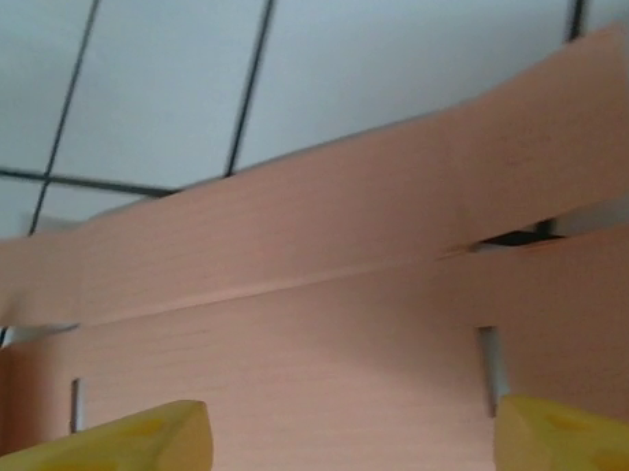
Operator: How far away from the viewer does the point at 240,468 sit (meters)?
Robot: It's 0.155 m away.
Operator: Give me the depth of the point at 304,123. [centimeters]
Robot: Maybe 16.7 cm.
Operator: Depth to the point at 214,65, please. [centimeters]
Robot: 19.3 cm from the camera.
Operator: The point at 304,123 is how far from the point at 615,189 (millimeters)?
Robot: approx 90 mm
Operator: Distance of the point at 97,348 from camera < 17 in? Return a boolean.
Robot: True
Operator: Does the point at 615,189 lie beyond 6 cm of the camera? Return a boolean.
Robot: True
